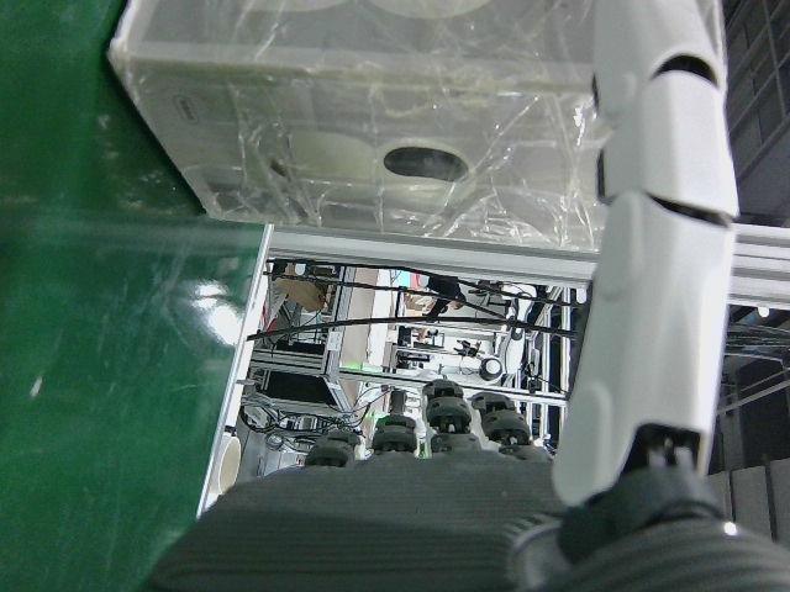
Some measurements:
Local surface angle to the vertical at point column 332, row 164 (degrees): 0
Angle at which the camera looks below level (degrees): 4
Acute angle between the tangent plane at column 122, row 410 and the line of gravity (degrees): 90
